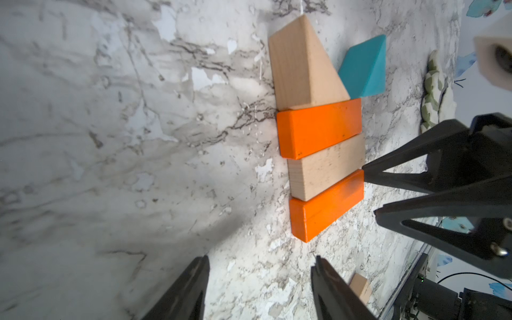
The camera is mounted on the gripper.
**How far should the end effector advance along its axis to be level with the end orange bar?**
About 48 millimeters, forward only.

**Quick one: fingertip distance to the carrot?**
About 91 millimeters.

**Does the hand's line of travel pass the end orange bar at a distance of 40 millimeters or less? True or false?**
False

